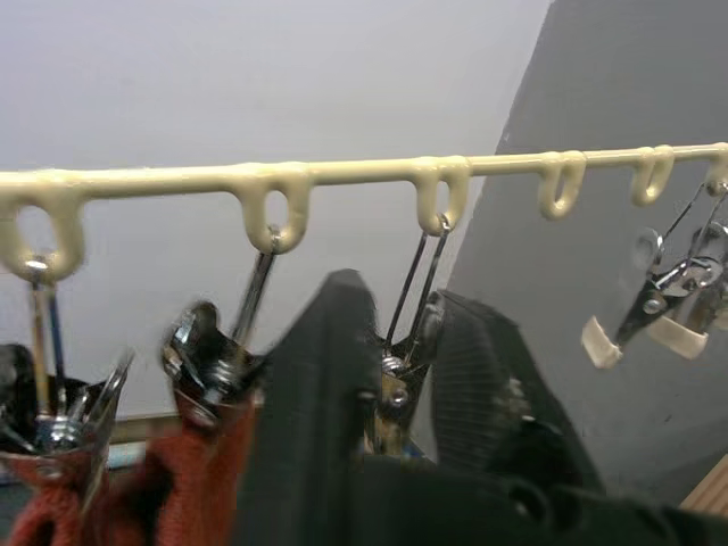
The surface at 548,174 has a depth from the camera of 6 in.
In this image, the surface at 60,92 is behind the surface at 520,341 by roughly 22 in.
Of the two, the surface at 448,133 and the surface at 458,181, the farther is the surface at 448,133.
The surface at 104,60 is at a depth of 25 in.
The estimated depth of the surface at 270,71 from the camera is 29 in.
